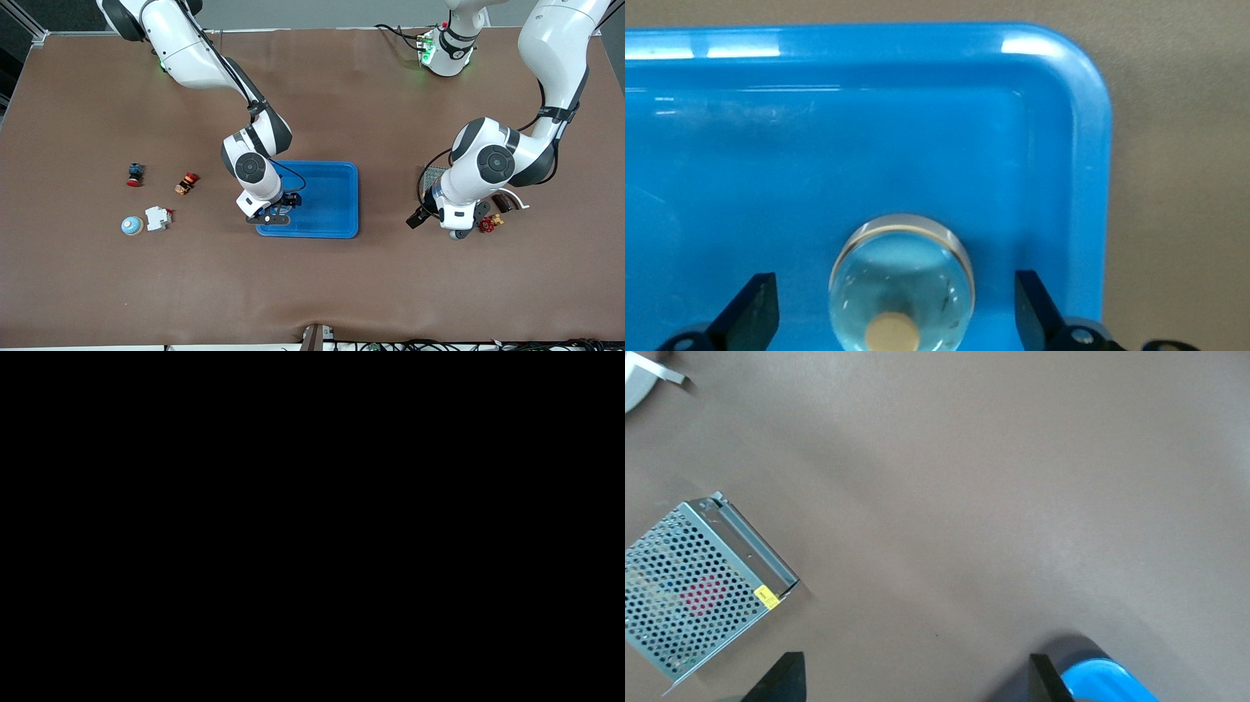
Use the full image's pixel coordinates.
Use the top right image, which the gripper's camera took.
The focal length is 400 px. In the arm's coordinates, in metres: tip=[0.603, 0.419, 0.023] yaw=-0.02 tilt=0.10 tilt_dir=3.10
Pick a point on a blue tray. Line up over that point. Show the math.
Blue tray: at (794, 141)
Spot straight below the gripper: (895, 278)
Gap right in the image ≈ -0.048 m
Gap up in the image ≈ 0.054 m
Image right, in the arm's axes = (cos(yaw), sin(yaw)) = (cos(-0.02), sin(-0.02)) = (1.000, -0.020)
Image up, in the arm's axes = (-sin(yaw), cos(yaw)) = (0.020, 1.000)
Move = gap right * image right + gap up * image up = -0.048 * (1.000, -0.020) + 0.054 * (0.020, 1.000) = (-0.047, 0.055) m
Target = tip + move = (0.603, 0.419) + (-0.047, 0.055) = (0.556, 0.474) m
Distance to move = sqrt((-0.047)^2 + 0.055^2) = 0.072 m
Lined up to begin with (within 0.02 m)? 0.072 >= 0.02, so no
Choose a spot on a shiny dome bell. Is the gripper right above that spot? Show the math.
Shiny dome bell: at (902, 295)
Spot straight below the gripper: (895, 278)
Gap right in the image ≈ 0.005 m
Gap up in the image ≈ 0.001 m
Image right, in the arm's axes = (cos(yaw), sin(yaw)) = (cos(-0.02), sin(-0.02)) = (1.000, -0.020)
Image up, in the arm's axes = (-sin(yaw), cos(yaw)) = (0.020, 1.000)
Move = gap right * image right + gap up * image up = 0.005 * (1.000, -0.020) + 0.001 * (0.020, 1.000) = (0.005, 0.001) m
Target = tip + move = (0.603, 0.419) + (0.005, 0.001) = (0.608, 0.420) m
Distance to move = sqrt(0.005^2 + 0.001^2) = 0.005 m
Lined up (within 0.02 m)? 0.005 < 0.02, so yes
